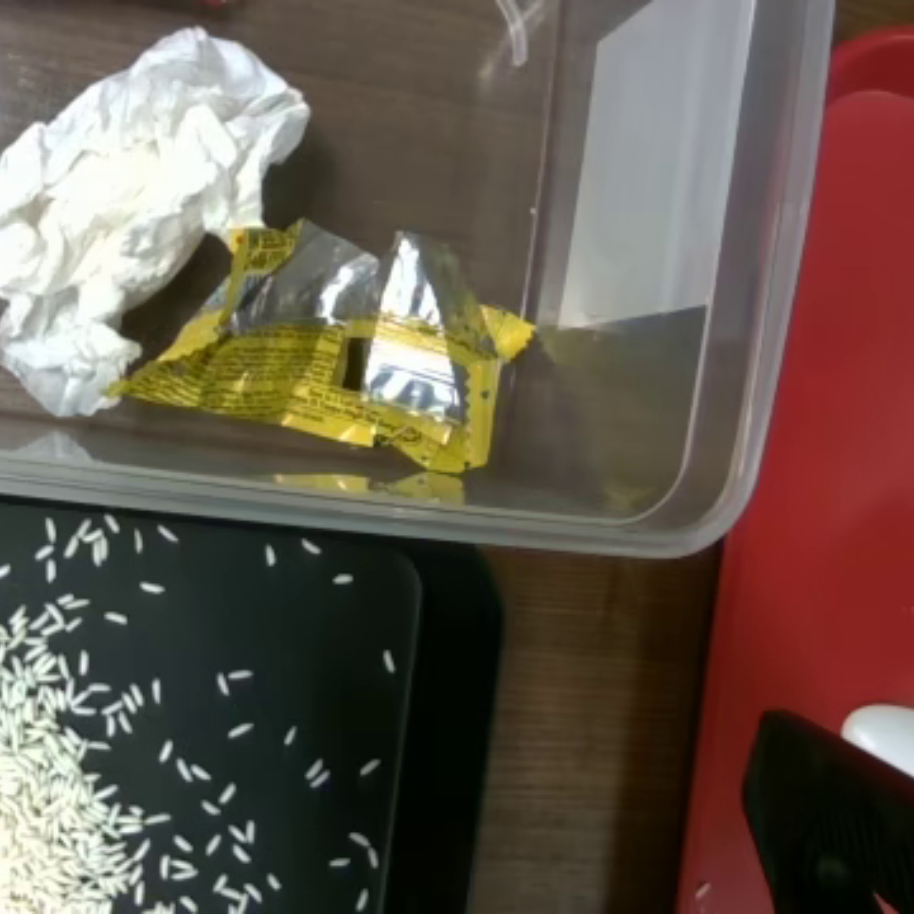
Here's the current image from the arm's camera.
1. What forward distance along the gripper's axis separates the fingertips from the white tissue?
126 millimetres
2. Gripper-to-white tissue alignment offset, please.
Left by 67 millimetres, up by 36 millimetres
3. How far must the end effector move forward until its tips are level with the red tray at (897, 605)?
156 millimetres
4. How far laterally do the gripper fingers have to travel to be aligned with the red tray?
Right by 184 millimetres
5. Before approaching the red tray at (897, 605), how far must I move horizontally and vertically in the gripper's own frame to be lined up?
Right by 184 millimetres, down by 94 millimetres
